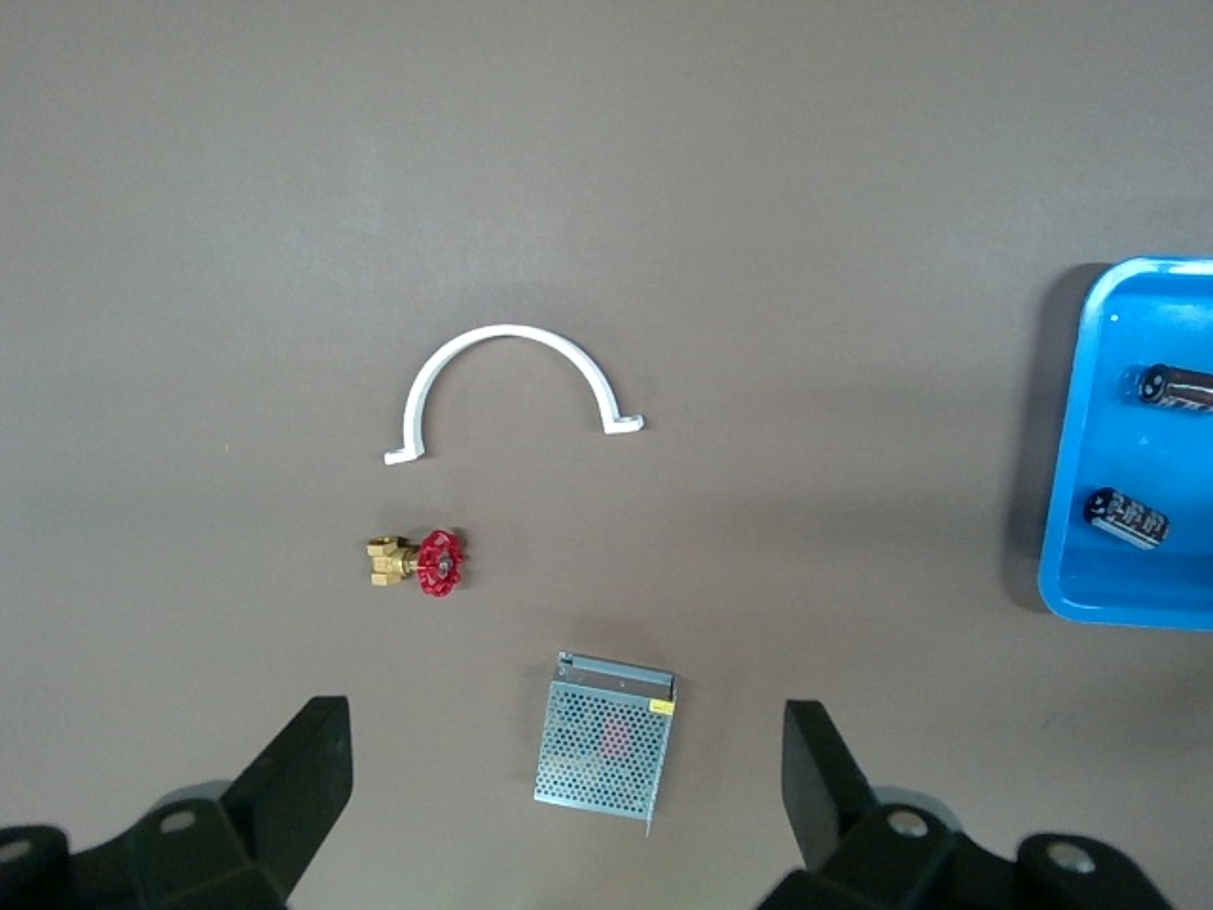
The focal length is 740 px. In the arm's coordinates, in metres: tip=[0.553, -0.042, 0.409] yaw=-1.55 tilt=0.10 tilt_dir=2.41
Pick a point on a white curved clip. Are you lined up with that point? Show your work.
White curved clip: pixel (613, 425)
Spot straight below the gripper: (636, 456)
Gap right in the picture ≈ -0.016 m
Gap up in the picture ≈ 0.027 m
Picture right, in the arm's axes = (cos(yaw), sin(yaw)) = (cos(-1.55), sin(-1.55)) = (0.021, -1.000)
Picture up, in the arm's axes = (-sin(yaw), cos(yaw)) = (1.000, 0.021)
Move = gap right × picture right + gap up × picture up = -0.016 × (0.021, -1.000) + 0.027 × (1.000, 0.021) = (0.027, 0.017) m
Target = tip + move = (0.553, -0.042) + (0.027, 0.017) = (0.580, -0.025) m
Distance to move = √(0.027² + 0.017²) = 0.032 m
Lined up (within 0.02 m)? 0.032 ≥ 0.02, so no
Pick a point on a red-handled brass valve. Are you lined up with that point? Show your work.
Red-handled brass valve: pixel (436, 560)
Spot straight below the gripper: (636, 456)
Gap right in the picture ≈ -0.153 m
Gap up in the picture ≈ -0.074 m
Picture right, in the arm's axes = (cos(yaw), sin(yaw)) = (cos(-1.55), sin(-1.55)) = (0.021, -1.000)
Picture up, in the arm's axes = (-sin(yaw), cos(yaw)) = (1.000, 0.021)
Move = gap right × picture right + gap up × picture up = -0.153 × (0.021, -1.000) + (-0.074) × (1.000, 0.021) = (-0.077, 0.151) m
Target = tip + move = (0.553, -0.042) + (-0.077, 0.151) = (0.476, 0.109) m
Distance to move = √((-0.077)² + 0.151²) = 0.169 m
Lined up (within 0.02 m)? 0.169 ≥ 0.02, so no
